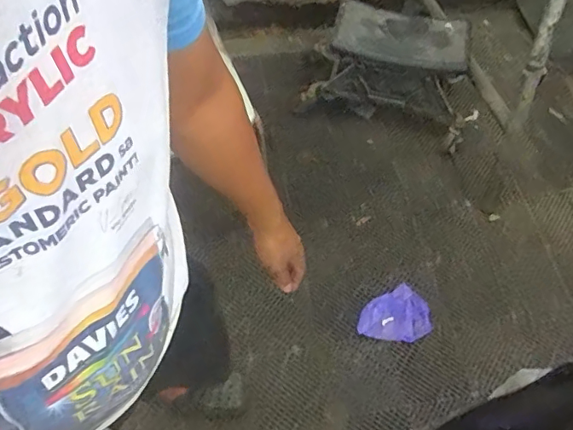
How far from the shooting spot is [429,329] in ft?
4.762

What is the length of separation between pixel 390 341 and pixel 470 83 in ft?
3.057

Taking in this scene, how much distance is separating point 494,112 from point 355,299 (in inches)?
28.79

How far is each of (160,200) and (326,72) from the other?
1.641m

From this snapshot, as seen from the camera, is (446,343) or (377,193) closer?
(446,343)

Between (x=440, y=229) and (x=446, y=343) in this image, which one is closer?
(x=446, y=343)

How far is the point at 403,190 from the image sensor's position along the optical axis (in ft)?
5.795

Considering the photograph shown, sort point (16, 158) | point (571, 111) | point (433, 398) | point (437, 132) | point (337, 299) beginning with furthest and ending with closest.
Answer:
point (571, 111), point (437, 132), point (337, 299), point (433, 398), point (16, 158)

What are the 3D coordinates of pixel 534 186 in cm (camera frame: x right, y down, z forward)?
(87.5, -10.1, 179.0)

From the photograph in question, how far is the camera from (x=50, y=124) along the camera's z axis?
0.254m

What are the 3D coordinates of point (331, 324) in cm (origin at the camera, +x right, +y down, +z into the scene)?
(13.5, 33.1, 152.1)

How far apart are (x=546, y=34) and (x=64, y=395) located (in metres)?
1.379

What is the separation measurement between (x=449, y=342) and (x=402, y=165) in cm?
62.9

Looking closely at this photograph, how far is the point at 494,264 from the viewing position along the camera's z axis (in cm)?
164.9

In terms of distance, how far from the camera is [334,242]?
5.428ft

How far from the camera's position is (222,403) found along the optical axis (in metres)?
1.345

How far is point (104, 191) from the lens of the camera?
30.6 centimetres

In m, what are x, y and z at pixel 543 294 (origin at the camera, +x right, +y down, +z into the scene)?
(0.812, 0.252, 1.602)

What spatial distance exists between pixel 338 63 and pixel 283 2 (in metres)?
0.542

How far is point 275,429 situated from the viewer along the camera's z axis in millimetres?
1358

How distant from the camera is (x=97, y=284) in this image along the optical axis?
340mm

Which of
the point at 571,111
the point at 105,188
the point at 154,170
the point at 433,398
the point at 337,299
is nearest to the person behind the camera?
the point at 105,188

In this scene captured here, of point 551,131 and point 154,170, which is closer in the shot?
point 154,170
